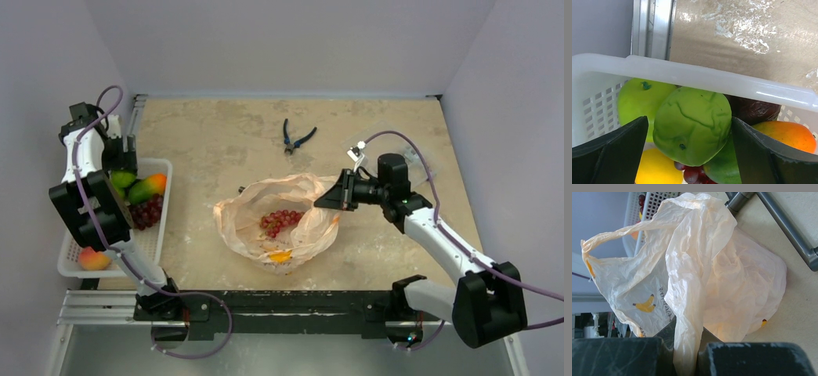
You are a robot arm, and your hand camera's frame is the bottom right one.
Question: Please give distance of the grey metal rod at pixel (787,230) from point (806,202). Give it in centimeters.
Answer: 4.9

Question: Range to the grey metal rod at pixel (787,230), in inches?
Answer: 8.8

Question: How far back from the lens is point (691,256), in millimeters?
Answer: 109

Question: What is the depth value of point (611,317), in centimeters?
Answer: 150.7

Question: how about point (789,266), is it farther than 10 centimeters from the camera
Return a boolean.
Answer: true

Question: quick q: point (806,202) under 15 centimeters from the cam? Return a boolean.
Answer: false

